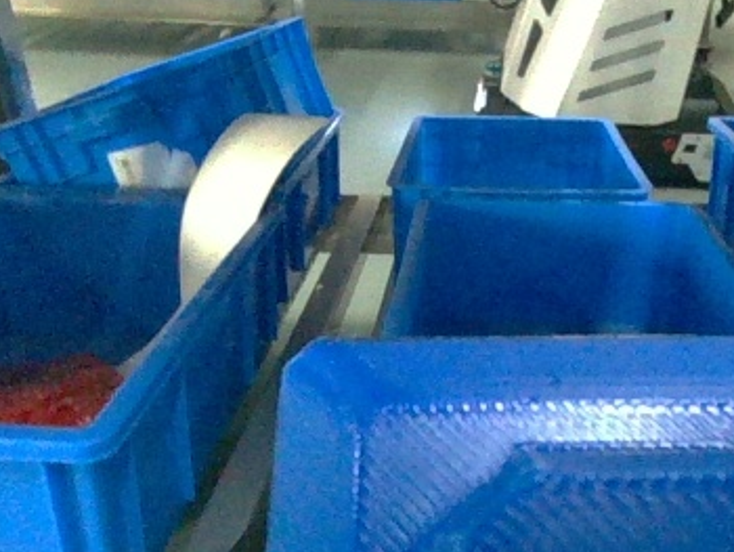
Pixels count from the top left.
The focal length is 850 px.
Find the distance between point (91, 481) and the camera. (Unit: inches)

about 21.7 in

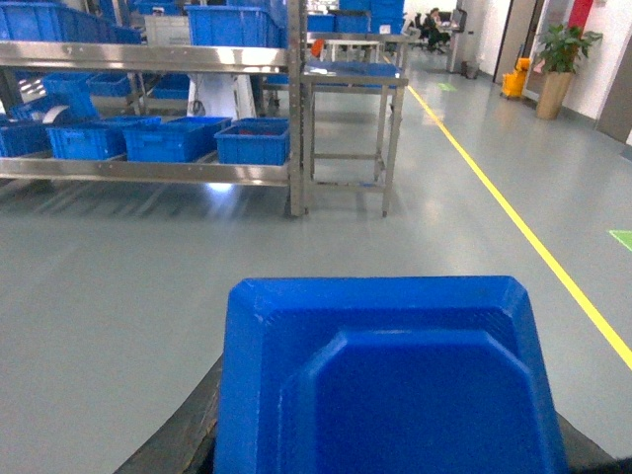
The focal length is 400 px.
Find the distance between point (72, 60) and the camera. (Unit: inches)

about 70.5 in

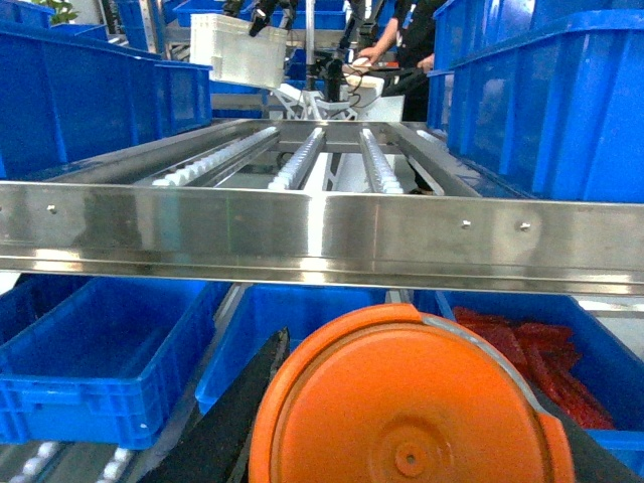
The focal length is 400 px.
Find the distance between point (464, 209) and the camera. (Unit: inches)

about 15.0 in

